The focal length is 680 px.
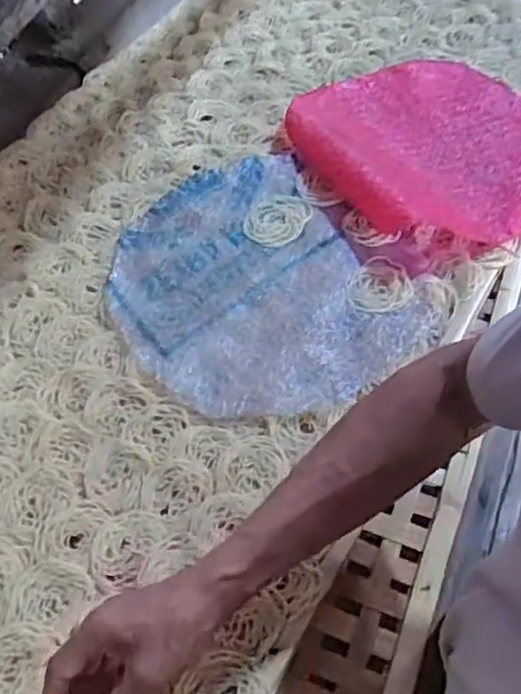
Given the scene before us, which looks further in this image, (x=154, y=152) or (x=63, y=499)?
(x=154, y=152)

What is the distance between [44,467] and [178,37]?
641 millimetres

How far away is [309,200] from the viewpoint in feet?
2.582

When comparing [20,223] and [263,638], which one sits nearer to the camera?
[263,638]

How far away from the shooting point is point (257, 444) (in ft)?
2.108

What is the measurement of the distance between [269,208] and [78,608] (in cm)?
46.1

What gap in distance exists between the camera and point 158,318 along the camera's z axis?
28.37 inches

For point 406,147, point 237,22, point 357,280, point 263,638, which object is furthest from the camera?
point 237,22

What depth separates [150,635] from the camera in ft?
1.492

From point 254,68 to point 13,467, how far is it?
59.9cm

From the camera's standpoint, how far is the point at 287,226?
767 mm

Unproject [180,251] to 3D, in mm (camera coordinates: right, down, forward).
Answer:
(-90, -108, 763)

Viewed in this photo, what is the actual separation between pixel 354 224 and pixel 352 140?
111 millimetres

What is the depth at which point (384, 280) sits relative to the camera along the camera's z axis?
0.719m

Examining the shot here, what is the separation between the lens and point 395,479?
1.589 feet

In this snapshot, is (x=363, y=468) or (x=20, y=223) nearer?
(x=363, y=468)

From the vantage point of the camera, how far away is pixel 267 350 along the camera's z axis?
2.275 feet

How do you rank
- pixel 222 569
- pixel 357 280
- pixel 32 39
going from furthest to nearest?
pixel 32 39 → pixel 357 280 → pixel 222 569

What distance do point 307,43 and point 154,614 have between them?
2.515ft

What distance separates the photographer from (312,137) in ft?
2.660

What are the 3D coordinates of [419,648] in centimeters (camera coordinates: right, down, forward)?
(12.9, 24.6, 56.0)

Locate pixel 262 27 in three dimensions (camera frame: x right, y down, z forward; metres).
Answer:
(0.002, -0.446, 0.930)

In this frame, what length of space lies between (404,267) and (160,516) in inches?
14.18
